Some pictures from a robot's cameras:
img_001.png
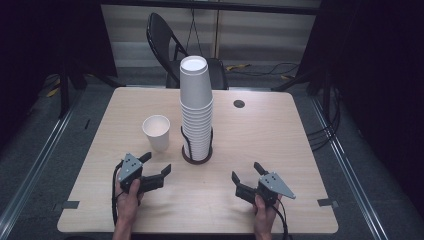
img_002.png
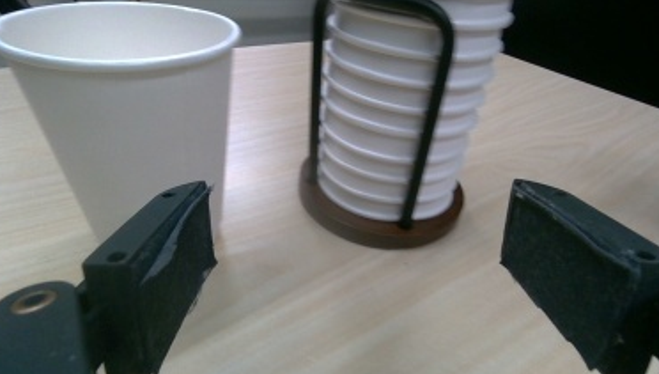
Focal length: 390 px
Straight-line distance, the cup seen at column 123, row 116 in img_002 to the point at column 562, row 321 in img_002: 13.9 cm.
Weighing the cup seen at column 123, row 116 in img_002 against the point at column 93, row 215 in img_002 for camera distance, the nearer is the cup seen at column 123, row 116 in img_002.
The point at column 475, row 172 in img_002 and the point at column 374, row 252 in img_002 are 12.8 cm apart.
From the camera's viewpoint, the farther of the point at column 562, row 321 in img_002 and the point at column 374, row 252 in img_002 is the point at column 374, row 252 in img_002.
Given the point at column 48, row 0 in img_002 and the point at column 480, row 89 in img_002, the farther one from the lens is the point at column 48, row 0 in img_002.
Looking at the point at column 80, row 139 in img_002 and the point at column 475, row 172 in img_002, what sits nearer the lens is the point at column 80, row 139 in img_002.
